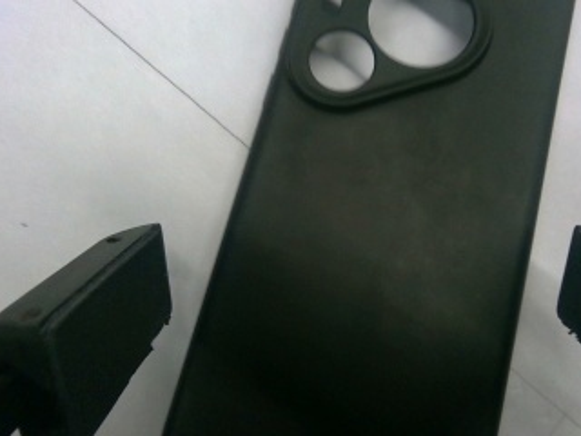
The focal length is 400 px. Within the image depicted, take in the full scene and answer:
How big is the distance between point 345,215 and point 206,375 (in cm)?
5.5

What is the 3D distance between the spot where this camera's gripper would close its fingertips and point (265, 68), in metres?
0.059

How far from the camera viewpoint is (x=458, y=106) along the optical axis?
103 millimetres

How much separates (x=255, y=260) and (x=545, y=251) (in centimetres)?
8.0

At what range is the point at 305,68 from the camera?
107 millimetres

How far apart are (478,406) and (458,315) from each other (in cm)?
2.3

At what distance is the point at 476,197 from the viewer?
0.100 metres

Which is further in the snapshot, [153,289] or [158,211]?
[158,211]

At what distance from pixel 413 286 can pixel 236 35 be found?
3.57 inches

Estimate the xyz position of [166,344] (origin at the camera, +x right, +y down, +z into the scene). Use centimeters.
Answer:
(-3.3, 3.4, 10.9)

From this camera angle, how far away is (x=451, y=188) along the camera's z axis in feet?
0.330

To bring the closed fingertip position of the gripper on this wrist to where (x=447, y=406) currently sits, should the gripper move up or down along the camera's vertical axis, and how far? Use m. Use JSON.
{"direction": "down", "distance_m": 0.041}

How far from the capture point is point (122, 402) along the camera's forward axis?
0.108 metres

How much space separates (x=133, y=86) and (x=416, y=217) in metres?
0.091

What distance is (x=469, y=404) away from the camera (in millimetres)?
96

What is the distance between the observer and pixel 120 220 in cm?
11.6

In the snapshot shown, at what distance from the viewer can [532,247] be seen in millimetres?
104

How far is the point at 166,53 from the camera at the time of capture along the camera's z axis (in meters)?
0.123

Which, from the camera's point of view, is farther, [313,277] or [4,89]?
[4,89]

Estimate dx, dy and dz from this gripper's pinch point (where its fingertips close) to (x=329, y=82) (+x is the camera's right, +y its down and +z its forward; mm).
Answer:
(-7, -47, 6)

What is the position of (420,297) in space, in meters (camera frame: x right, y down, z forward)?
(0.034, 0.020, 0.099)

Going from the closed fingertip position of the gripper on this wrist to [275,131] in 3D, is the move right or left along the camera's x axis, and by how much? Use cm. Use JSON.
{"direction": "left", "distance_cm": 2.3}

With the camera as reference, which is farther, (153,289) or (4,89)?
(4,89)

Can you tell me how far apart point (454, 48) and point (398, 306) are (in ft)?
0.261

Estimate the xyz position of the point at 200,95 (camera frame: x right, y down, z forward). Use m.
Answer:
(-0.026, -0.036, 0.120)
